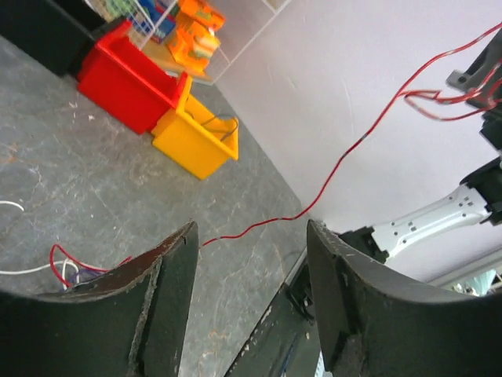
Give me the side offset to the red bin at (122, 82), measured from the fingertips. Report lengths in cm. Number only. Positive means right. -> -17.1
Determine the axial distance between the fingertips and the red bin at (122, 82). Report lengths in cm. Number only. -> 28.6
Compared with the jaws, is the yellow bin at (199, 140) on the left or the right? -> left
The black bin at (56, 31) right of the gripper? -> Nope
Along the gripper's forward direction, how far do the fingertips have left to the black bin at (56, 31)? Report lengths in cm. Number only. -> 29.5
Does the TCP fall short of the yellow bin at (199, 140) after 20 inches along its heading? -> Nope
